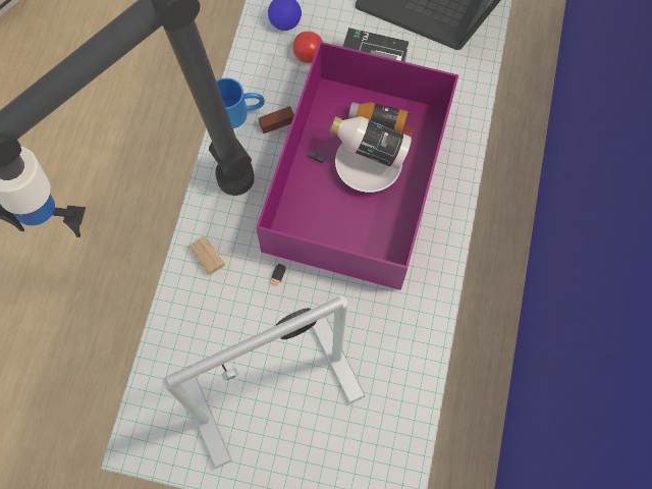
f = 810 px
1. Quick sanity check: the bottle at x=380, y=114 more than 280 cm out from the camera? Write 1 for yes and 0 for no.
0
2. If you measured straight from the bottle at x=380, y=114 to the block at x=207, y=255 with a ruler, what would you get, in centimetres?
41 cm
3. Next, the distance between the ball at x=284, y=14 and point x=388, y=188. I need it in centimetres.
40 cm
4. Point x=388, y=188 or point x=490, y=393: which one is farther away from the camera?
point x=490, y=393
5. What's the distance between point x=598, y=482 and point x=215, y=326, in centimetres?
69 cm
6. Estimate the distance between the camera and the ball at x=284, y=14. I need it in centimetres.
156 cm
